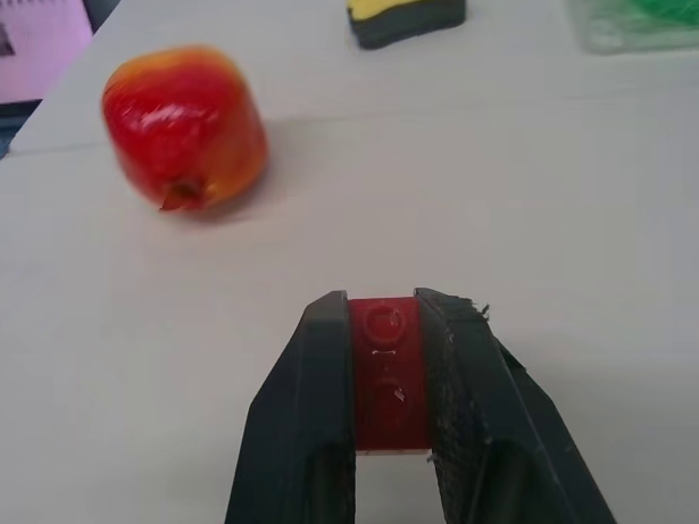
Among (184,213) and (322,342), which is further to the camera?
(184,213)

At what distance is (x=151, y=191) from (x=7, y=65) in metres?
0.526

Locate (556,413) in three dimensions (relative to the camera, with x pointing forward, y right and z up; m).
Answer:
(0.063, 0.029, -0.021)

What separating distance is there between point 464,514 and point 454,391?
1.8cm

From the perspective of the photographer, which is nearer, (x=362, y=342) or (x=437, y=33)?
(x=362, y=342)

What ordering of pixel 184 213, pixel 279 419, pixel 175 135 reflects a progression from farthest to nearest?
pixel 184 213
pixel 175 135
pixel 279 419

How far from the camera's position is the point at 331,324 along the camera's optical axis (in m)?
0.076

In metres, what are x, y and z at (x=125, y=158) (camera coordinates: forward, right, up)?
(0.180, -0.091, 0.042)

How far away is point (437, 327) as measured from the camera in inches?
3.08

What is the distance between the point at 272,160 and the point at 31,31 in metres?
0.482

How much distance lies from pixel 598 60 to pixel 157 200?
0.753 ft

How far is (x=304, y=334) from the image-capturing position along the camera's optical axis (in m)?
0.075

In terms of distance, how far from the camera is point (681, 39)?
226mm

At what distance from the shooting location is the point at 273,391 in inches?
2.60

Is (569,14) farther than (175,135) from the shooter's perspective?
Yes

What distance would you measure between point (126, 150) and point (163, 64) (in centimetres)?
3.8

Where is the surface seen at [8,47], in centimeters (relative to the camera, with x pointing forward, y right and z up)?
(52.0, -40.3, 25.5)

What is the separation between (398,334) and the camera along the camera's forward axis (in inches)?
3.39

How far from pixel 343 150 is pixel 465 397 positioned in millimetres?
179

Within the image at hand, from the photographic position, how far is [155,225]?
0.708ft

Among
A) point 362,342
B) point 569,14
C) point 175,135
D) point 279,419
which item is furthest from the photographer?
point 569,14

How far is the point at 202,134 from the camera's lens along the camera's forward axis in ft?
0.580

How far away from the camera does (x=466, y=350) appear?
69 mm
